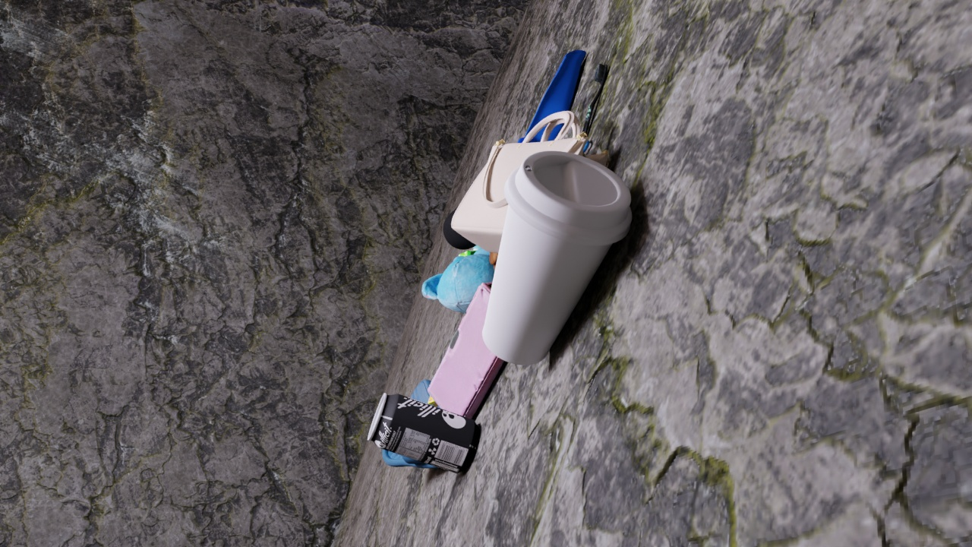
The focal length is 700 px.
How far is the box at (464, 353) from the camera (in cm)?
103.9
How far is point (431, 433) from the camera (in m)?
0.964
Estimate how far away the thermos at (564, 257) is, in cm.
74.8
